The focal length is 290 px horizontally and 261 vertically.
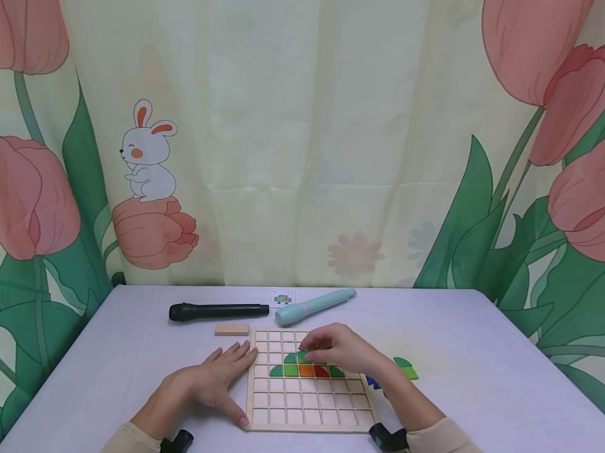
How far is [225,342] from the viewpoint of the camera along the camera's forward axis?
0.624m

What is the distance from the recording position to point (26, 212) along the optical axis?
504mm

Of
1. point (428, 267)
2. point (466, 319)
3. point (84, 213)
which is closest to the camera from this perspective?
point (84, 213)

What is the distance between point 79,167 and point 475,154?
0.886 meters

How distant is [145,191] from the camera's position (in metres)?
0.645

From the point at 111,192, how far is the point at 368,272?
0.689 metres

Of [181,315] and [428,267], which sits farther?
[428,267]

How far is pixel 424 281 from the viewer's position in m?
0.870

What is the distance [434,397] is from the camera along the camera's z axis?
57.2 centimetres

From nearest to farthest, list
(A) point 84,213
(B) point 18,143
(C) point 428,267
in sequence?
1. (B) point 18,143
2. (A) point 84,213
3. (C) point 428,267

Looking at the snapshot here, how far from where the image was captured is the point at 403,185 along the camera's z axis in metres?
0.728

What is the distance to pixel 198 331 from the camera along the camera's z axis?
640 millimetres

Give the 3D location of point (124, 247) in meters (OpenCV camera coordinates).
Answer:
(-0.458, 0.061, 0.701)

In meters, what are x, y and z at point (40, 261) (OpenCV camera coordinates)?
(-0.539, 0.079, 0.535)

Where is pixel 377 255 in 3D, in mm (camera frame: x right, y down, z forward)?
(194, 85, 816)

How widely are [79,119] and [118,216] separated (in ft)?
0.814

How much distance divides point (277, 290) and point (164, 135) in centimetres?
51.1

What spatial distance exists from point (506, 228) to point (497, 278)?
0.513 feet

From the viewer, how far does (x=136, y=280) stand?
0.787 metres

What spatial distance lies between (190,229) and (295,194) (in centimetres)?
29.4

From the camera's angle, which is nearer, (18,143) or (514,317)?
(18,143)

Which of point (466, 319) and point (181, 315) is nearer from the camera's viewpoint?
point (181, 315)

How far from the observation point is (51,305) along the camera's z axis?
556 mm
